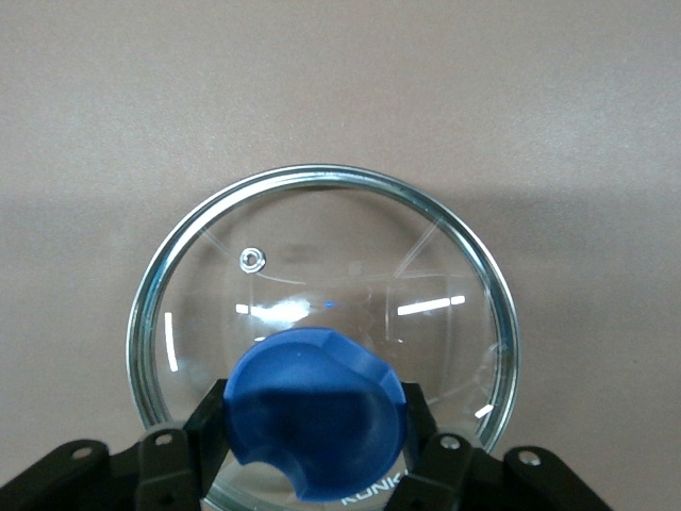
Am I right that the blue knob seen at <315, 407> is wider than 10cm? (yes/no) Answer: No
